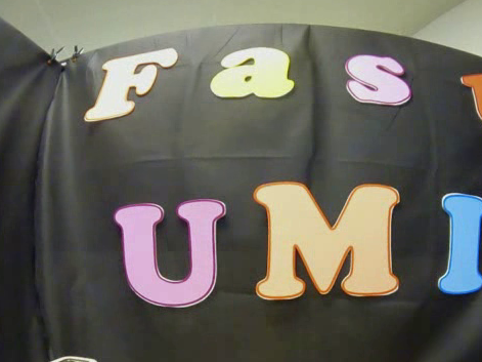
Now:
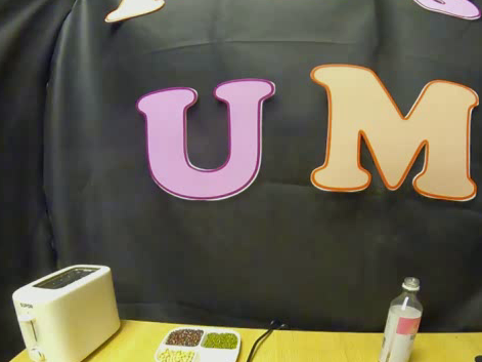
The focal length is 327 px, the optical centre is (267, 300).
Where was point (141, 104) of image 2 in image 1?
[117, 216]
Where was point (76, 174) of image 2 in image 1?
[65, 275]
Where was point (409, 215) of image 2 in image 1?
[341, 311]
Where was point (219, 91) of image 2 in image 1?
[181, 210]
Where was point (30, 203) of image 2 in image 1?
[25, 296]
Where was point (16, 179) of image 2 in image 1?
[14, 274]
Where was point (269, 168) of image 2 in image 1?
[223, 280]
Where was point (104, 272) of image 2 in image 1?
out of view
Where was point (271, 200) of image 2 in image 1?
[226, 306]
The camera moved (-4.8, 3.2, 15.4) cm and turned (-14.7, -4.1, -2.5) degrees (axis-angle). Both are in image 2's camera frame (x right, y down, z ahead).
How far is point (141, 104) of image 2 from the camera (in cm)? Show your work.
In image 1: (117, 216)
Lens distortion: too large to triangulate
Depth ≈ 56.8 cm
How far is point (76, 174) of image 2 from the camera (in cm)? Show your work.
In image 1: (65, 275)
Lens distortion: too large to triangulate
Depth ≈ 64.4 cm
